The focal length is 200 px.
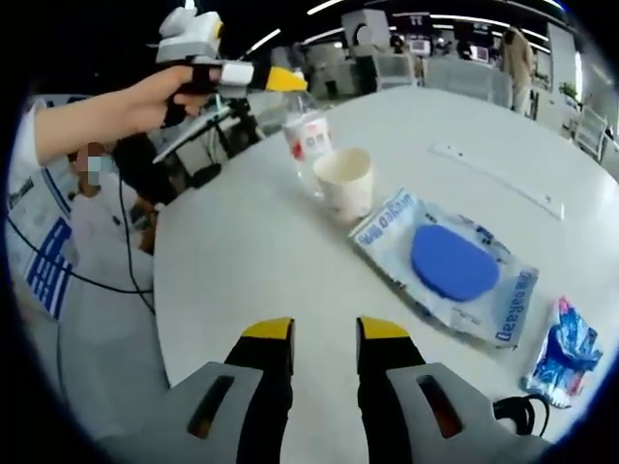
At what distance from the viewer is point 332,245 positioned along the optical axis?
244 mm

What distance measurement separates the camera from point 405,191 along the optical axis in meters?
0.239

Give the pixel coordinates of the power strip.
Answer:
(499, 180)

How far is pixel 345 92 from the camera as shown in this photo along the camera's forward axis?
136.98 inches

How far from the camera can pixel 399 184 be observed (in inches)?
11.39

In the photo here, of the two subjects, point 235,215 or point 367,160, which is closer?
point 367,160

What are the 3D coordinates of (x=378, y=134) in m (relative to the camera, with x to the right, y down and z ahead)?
(0.131, -0.204, 0.421)

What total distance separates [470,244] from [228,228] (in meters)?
0.347

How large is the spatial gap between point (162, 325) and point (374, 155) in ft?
1.526

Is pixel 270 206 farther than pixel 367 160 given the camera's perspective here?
Yes

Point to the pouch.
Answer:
[567, 350]

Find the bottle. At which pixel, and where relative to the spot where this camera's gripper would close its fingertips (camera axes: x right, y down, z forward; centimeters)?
(306, 136), offset (-3.0, -16.9, 12.1)

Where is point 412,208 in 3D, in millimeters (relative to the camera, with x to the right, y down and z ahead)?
(112, -20, 233)

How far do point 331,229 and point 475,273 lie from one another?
180 millimetres

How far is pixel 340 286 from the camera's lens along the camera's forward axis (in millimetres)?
204

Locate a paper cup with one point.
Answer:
(345,181)

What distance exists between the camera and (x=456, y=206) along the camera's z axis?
232 mm

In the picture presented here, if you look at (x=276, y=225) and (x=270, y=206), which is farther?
(x=270, y=206)

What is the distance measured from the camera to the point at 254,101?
168.8cm

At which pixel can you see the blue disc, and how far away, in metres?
(451,266), 0.172 metres

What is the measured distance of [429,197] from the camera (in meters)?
0.255

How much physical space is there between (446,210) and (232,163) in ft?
1.718
